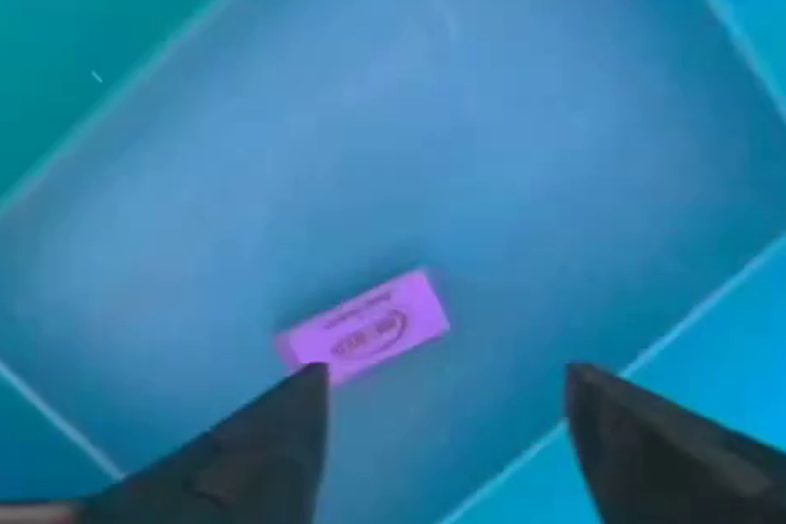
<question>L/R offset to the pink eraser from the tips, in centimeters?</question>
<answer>Left 2.4cm.</answer>
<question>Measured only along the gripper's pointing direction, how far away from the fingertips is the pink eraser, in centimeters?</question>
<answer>Around 5.0cm.</answer>
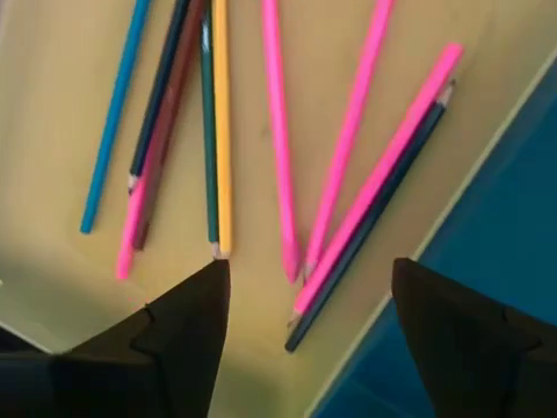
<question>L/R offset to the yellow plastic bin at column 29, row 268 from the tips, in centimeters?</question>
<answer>Left 17.2cm.</answer>
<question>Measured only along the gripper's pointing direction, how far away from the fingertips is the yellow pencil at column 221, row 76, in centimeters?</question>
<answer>Around 11.4cm.</answer>
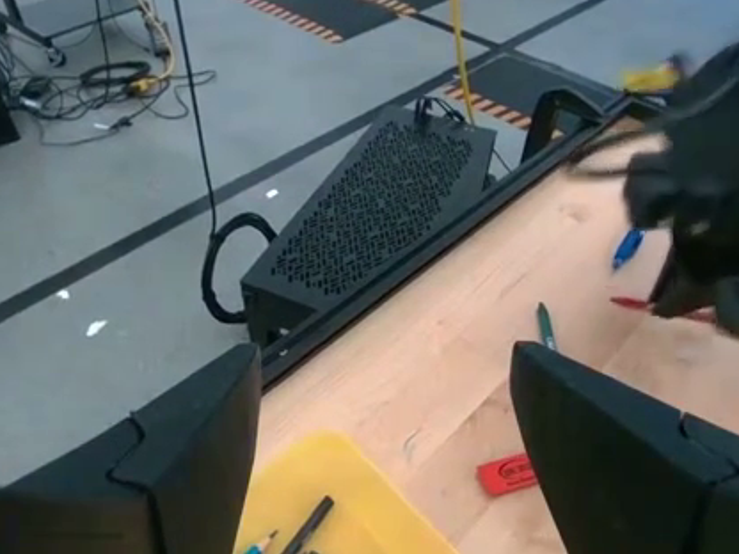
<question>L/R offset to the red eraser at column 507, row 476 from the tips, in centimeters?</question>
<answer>Right 9.9cm.</answer>
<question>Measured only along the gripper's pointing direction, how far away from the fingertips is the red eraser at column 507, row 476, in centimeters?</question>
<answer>Around 20.6cm.</answer>
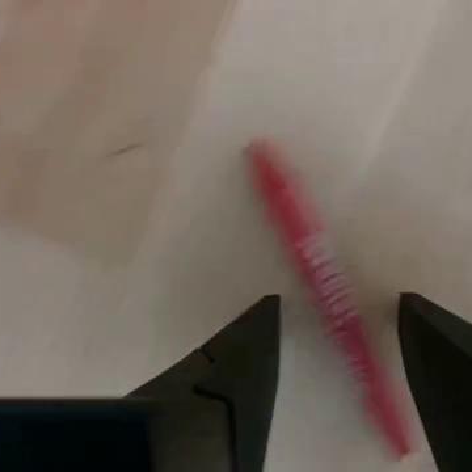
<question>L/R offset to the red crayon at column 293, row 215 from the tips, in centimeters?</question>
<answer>Left 1.1cm.</answer>
